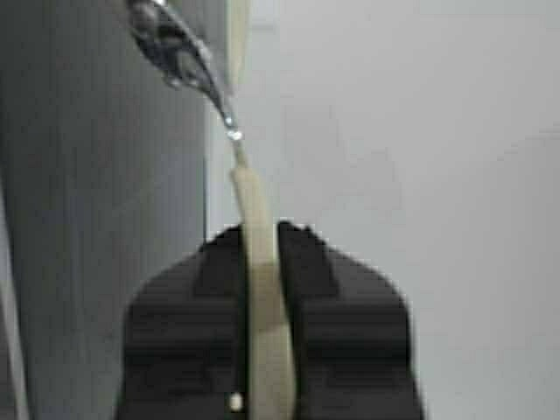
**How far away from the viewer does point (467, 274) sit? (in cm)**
99.8 centimetres.

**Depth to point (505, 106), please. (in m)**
0.905 metres.

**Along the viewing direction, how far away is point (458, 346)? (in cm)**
103.9 centimetres.

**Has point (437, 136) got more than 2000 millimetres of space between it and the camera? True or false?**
False.

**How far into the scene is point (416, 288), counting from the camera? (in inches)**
39.9 inches.

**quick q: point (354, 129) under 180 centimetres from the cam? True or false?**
True.

